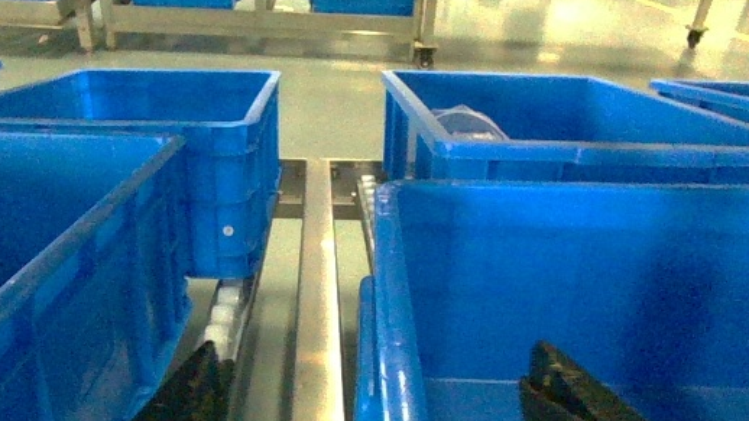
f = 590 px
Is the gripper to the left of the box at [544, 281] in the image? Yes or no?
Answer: Yes.
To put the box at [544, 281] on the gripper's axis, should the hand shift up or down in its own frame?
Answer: Down.
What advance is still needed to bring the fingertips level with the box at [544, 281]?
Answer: About 259mm.
